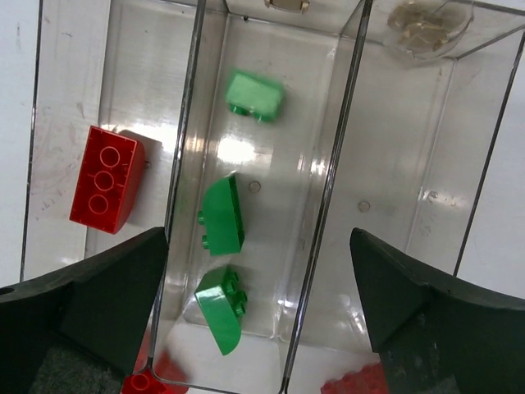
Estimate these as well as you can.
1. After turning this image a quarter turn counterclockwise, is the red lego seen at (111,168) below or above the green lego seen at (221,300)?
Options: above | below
below
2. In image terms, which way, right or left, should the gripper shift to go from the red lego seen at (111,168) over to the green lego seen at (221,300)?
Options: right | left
right
